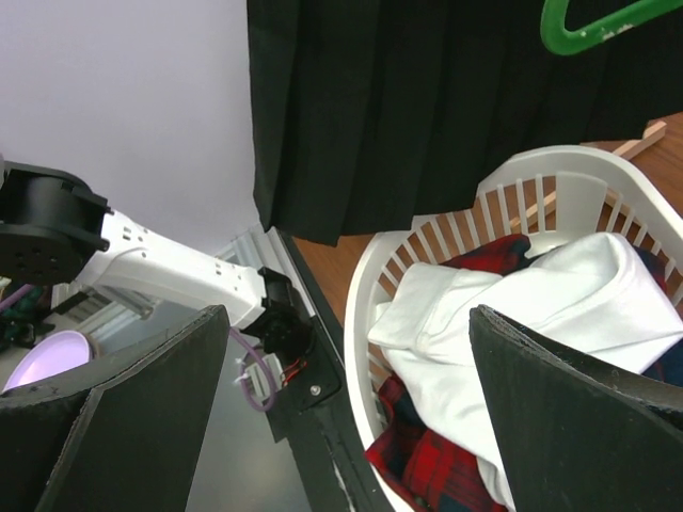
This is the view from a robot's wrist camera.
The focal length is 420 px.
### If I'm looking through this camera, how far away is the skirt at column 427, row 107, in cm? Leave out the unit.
36.7

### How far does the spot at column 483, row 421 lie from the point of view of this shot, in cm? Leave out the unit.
30.8

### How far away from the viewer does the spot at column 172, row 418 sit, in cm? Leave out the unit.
10.4

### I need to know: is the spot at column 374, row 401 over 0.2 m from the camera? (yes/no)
Yes.

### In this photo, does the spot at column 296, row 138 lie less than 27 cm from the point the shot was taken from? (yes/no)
No.

